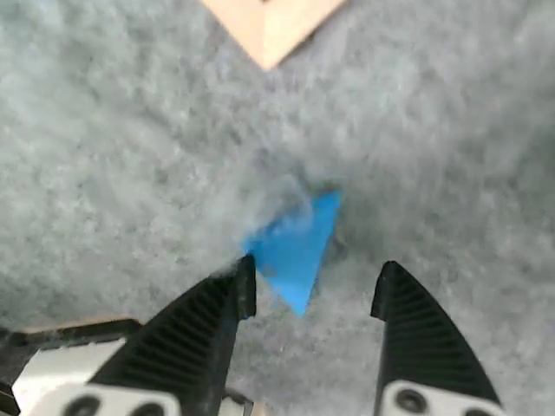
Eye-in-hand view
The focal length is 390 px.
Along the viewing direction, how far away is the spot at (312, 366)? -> I'd estimate 16.4 cm.
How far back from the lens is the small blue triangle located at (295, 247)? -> Around 13.1 cm.
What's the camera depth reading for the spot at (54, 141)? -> About 11.9 cm.
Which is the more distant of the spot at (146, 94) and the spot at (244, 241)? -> The spot at (244, 241), I'd say.
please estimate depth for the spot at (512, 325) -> Its depth is about 14.0 cm.
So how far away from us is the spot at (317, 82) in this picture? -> Looks like 10.2 cm.
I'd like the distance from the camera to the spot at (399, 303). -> 10.3 cm.
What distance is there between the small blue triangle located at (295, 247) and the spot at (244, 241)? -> That's roughly 1.7 cm.
